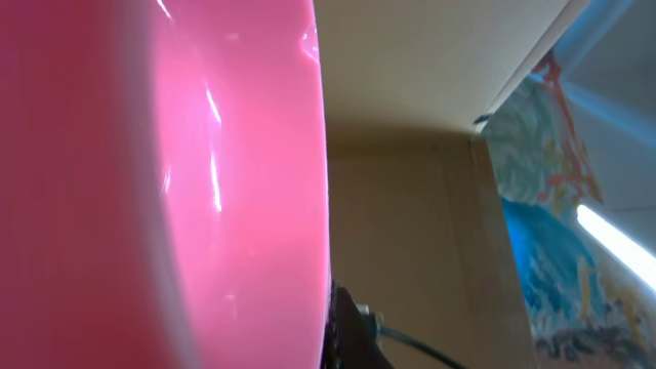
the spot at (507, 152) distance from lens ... 2.28m.
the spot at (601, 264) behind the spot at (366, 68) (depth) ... 1.44m.
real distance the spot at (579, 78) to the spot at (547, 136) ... 0.49m.
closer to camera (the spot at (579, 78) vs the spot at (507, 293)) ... The spot at (507, 293).
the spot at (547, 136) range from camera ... 2.25m.
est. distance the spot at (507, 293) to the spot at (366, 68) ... 0.65m.
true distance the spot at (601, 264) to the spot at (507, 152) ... 0.89m.
